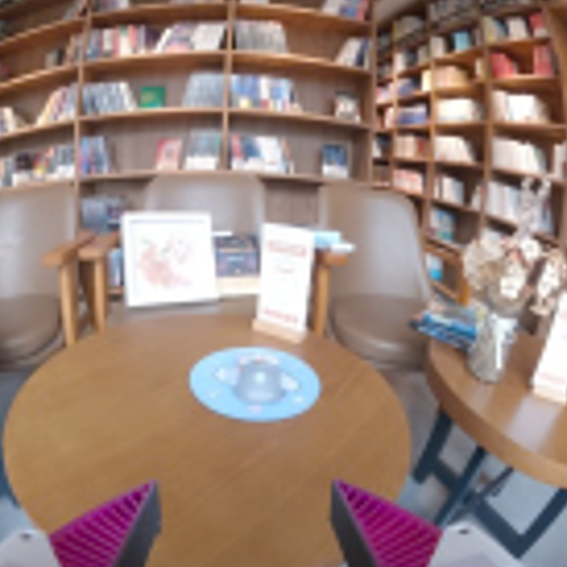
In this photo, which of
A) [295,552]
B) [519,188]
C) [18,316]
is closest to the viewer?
[295,552]

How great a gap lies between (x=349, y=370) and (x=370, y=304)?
672 mm

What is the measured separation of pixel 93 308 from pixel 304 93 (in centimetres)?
182.5

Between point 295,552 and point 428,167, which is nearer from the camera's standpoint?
point 295,552

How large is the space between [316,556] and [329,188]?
1.265 meters

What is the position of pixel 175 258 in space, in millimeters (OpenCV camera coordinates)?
(-326, -84, 1082)

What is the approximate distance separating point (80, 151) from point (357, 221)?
159.3cm

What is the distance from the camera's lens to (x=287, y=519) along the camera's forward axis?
0.309 meters

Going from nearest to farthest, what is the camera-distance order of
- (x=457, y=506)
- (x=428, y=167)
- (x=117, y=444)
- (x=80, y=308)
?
(x=117, y=444) < (x=457, y=506) < (x=80, y=308) < (x=428, y=167)

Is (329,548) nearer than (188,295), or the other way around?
(329,548)

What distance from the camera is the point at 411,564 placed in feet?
0.237

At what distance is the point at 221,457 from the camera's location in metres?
0.385

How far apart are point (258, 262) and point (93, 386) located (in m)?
0.795

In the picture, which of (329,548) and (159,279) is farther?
(159,279)

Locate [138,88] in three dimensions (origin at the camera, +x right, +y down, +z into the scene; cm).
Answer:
(-86.4, -129.6, 193.8)

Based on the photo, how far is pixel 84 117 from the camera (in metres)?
1.699

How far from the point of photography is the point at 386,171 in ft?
13.254

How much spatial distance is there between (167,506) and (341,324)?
2.663 ft

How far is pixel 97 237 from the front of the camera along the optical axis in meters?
1.121

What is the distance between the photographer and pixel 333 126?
2.182 meters

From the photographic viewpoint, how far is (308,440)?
1.412 feet

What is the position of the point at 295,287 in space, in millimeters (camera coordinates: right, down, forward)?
(24, 7, 680)

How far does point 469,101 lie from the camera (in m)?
2.358
